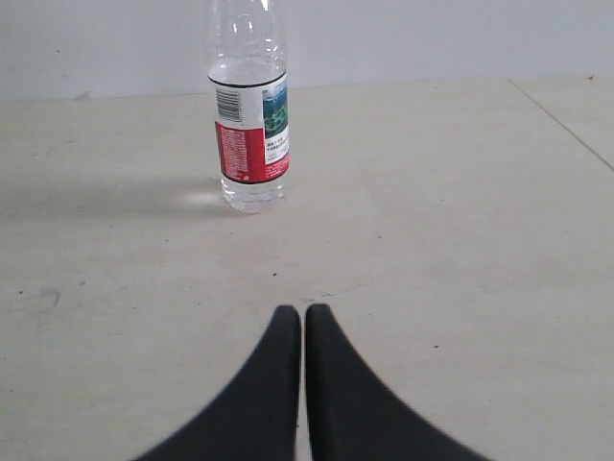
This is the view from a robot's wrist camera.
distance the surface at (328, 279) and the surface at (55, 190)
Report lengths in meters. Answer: 0.295 meters
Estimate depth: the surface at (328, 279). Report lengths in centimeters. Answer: 37.0 centimeters
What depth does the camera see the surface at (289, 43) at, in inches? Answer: 24.7 inches
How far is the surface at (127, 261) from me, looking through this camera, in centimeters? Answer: 38.9 centimeters
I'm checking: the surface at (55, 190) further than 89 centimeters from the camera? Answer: no
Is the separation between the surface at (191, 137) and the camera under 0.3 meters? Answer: no
